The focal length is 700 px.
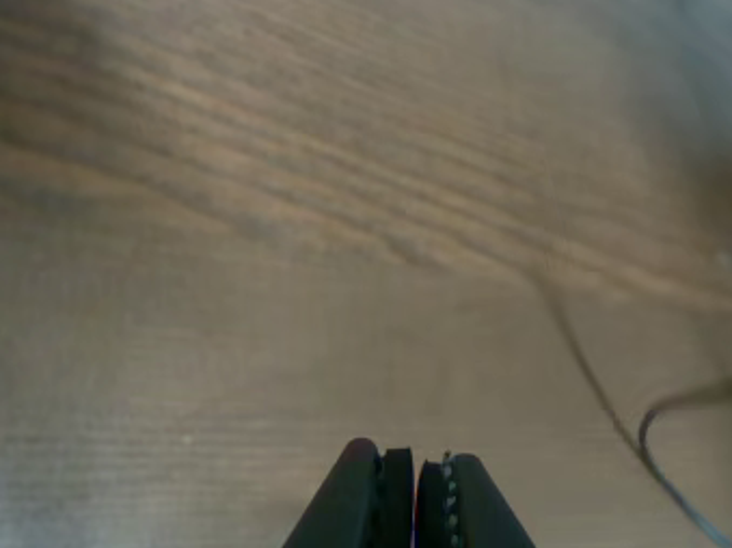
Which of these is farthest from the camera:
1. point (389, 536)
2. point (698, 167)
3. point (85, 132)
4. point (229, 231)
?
point (698, 167)

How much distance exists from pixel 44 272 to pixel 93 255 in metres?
0.02

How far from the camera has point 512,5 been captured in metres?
0.43

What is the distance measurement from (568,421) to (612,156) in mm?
184

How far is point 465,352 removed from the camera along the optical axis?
1.183 feet

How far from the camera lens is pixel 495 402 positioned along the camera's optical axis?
36.6 centimetres

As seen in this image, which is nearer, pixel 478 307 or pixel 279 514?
pixel 279 514

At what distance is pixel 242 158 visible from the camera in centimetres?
30.8

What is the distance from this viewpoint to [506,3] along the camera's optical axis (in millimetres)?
427

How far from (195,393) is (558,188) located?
0.25m

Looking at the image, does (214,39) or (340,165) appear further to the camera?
(340,165)

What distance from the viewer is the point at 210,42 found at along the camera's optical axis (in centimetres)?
30.8

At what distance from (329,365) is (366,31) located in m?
0.17

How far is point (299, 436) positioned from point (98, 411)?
3.24 inches

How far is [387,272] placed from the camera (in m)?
0.34

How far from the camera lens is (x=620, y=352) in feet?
1.42

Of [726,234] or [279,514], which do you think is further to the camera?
[726,234]

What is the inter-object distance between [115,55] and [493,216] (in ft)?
0.69

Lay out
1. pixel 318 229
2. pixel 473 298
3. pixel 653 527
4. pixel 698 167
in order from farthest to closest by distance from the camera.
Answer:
pixel 698 167
pixel 653 527
pixel 473 298
pixel 318 229

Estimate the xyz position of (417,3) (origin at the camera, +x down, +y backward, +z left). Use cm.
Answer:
(-15.1, -38.3, -2.9)

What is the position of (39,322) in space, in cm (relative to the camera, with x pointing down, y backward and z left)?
(1.7, -25.3, 11.4)

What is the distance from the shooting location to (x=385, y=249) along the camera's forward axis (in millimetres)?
344

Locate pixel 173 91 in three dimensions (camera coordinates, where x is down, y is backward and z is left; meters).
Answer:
(-0.076, -0.295, 0.080)
